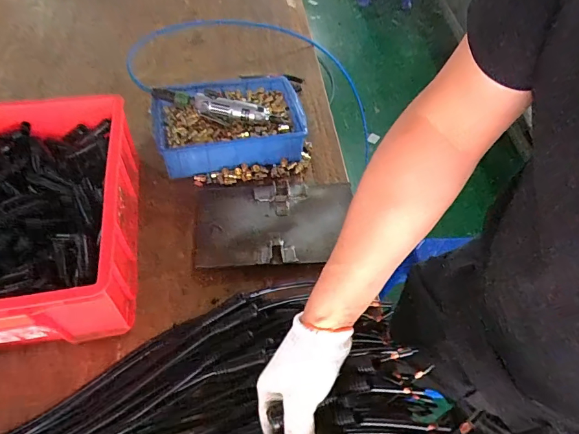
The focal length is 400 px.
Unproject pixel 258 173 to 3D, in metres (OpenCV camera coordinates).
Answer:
(-0.062, -0.088, 0.805)

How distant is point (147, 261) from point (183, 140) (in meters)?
0.280

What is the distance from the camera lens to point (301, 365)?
0.392m

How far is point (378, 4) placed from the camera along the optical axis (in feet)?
8.162

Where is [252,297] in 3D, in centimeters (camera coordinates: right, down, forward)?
(-5.4, 12.0, 59.2)

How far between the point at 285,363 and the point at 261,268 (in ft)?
0.884

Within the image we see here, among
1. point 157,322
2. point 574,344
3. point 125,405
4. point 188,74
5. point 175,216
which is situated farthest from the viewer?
point 188,74

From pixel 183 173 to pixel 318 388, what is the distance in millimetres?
520

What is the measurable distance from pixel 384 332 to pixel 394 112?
1.658 metres

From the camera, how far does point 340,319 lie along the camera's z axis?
0.403 m

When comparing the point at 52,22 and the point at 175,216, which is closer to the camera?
the point at 175,216

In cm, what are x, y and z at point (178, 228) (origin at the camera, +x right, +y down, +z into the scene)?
(-20.2, 2.1, 72.6)

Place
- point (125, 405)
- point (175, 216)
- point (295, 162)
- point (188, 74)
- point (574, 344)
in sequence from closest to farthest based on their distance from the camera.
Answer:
point (574, 344) < point (125, 405) < point (175, 216) < point (295, 162) < point (188, 74)

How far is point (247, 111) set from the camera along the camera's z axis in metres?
0.807

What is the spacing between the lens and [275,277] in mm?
643

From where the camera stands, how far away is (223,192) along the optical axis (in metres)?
0.757

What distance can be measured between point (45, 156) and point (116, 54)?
0.556 meters

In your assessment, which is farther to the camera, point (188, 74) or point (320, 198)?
point (188, 74)

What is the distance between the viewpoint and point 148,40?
98.4cm

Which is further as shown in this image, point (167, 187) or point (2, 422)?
point (167, 187)

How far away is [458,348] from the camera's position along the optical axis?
0.529 meters

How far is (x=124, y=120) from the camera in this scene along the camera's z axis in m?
0.731

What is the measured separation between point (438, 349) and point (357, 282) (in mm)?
276
